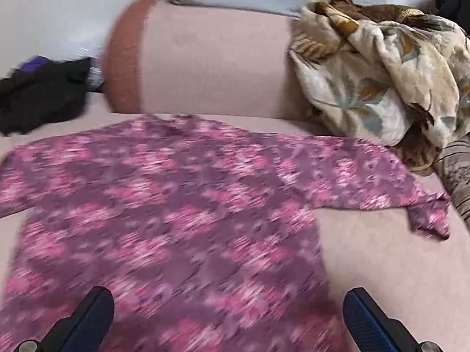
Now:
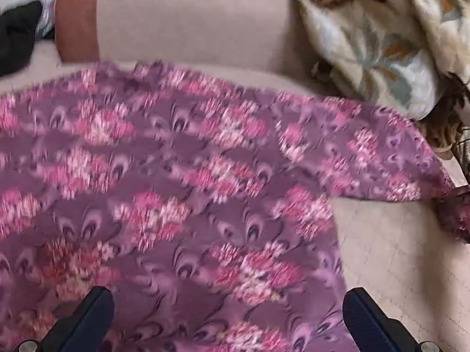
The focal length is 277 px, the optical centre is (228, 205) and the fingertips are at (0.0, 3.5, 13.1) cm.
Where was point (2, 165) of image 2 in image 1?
[82, 185]
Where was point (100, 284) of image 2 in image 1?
[156, 261]
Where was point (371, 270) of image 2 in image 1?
[347, 258]
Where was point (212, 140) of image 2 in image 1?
[230, 171]
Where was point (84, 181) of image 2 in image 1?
[144, 198]
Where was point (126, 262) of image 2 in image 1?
[175, 247]
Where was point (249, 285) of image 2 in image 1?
[255, 261]
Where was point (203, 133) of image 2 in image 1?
[224, 167]
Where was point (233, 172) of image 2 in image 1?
[246, 192]
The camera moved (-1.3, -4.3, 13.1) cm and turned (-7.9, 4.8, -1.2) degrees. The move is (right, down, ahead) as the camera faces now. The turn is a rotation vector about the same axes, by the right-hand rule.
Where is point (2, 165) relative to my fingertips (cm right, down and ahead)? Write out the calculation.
Same point in image 1: (82, 185)
Lens distortion: too large to triangulate
Estimated depth ≈ 22.0 cm
Right of the camera ≈ -24.1 cm
Down from the camera ≈ -4.3 cm
Offset = (right, down, depth) - fingertips = (-24.1, -4.3, 22.0) - (0.0, 3.5, 13.1) = (-24.1, -7.8, 8.9) cm
Would the fingertips close on that exact spot? no
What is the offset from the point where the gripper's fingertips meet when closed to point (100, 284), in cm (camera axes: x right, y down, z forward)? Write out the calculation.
Same point in image 1: (156, 261)
Lens distortion: too large to triangulate
Estimated depth ≈ 19.5 cm
Right of the camera ≈ -10.1 cm
Down from the camera ≈ 6.2 cm
Offset = (right, down, depth) - fingertips = (-10.1, 6.2, 19.5) - (0.0, 3.5, 13.1) = (-10.1, 2.7, 6.4) cm
Would the fingertips close on that exact spot? no
